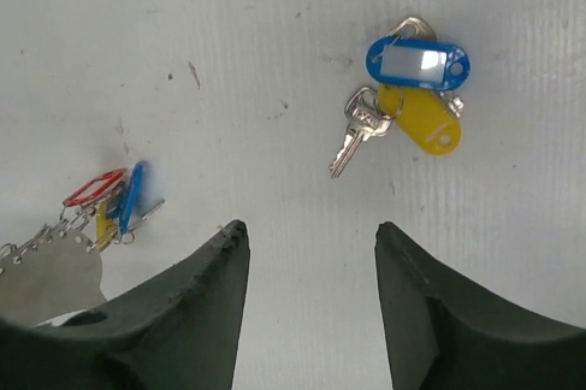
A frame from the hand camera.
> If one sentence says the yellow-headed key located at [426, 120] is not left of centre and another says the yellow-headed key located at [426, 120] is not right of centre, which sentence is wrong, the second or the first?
the second
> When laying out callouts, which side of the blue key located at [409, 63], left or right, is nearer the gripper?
left
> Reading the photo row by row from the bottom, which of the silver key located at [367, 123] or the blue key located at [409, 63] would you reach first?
the silver key
